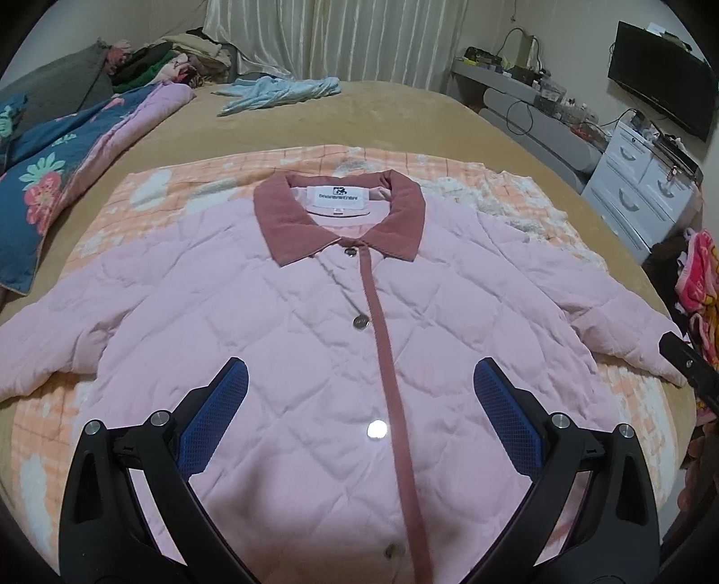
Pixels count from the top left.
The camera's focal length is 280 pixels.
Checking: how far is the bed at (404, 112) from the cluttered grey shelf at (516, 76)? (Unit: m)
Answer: 1.778 m
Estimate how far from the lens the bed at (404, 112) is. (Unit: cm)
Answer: 82.5 cm
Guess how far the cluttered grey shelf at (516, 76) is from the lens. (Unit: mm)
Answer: 1528 mm
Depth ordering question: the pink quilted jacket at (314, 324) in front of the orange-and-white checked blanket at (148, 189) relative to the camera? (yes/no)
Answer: yes
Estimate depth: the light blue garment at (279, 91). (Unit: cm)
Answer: 76.5 cm
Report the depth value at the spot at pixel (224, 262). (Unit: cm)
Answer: 27.8 cm
